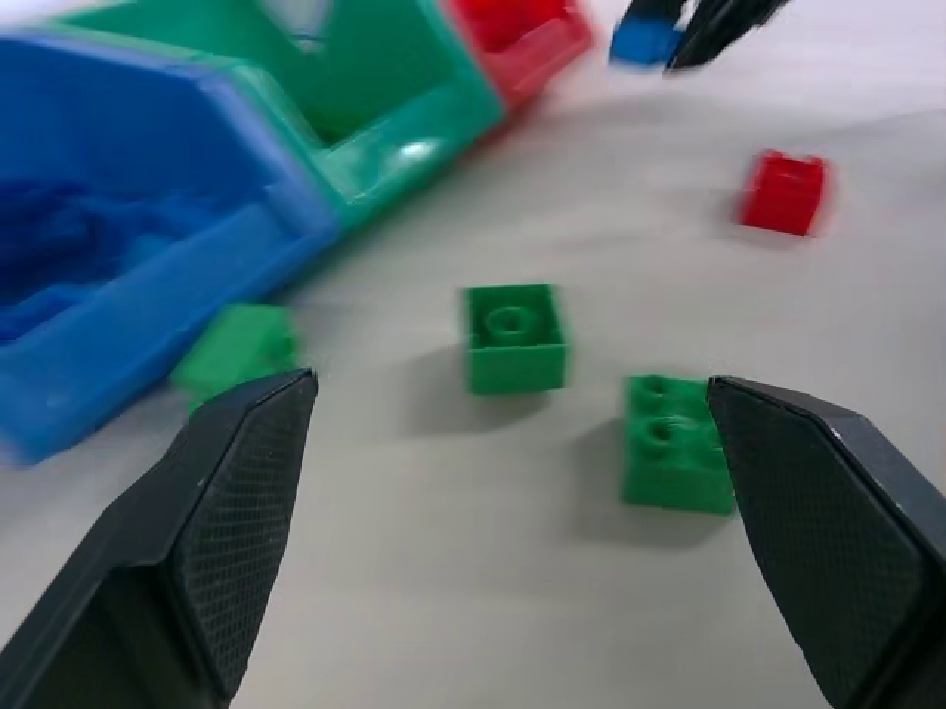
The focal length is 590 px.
The green brick at (252, 343) is how far from the camera? 17.1 centimeters.
Which is at a greater distance from the camera, the red block at (787, 191) or the green block at (518, 346)? The red block.
Tell me the distance from the viewpoint to the blue bin at (116, 324). 16.4 centimeters.
Width of the green block at (518, 346) greater than 4.6 centimeters? Return a boolean. False
